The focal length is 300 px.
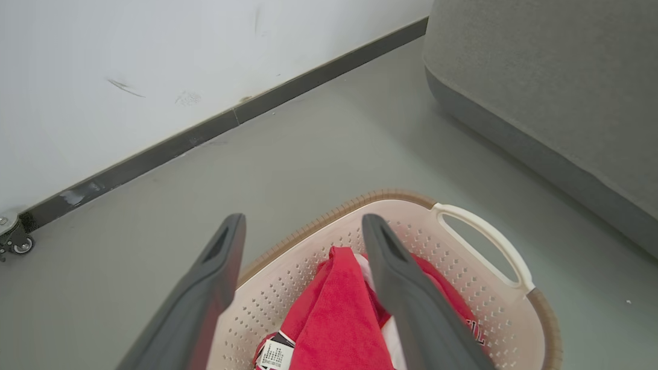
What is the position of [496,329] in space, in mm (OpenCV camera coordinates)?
(180, 156, 310)

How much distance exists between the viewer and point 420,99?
2.301ft

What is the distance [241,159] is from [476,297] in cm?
49.1

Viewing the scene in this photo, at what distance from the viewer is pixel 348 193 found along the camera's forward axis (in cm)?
55.0

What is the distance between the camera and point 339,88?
2.439 ft

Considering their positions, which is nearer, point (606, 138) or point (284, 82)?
point (606, 138)

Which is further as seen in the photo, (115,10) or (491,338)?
(115,10)

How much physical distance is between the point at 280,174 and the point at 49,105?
406 mm

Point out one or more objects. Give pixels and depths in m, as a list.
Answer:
- white wall (105, 32): 0.431 m

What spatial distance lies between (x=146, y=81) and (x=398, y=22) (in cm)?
61.7

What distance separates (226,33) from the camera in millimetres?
541

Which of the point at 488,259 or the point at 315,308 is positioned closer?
the point at 315,308

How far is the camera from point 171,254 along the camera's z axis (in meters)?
0.491

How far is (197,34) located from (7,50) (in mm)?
275

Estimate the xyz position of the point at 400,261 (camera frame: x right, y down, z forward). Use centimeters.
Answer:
(1.9, 2.1, 8.0)

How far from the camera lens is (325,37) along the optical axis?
0.675m

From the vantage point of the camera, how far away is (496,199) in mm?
530

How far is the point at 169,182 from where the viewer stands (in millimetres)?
591
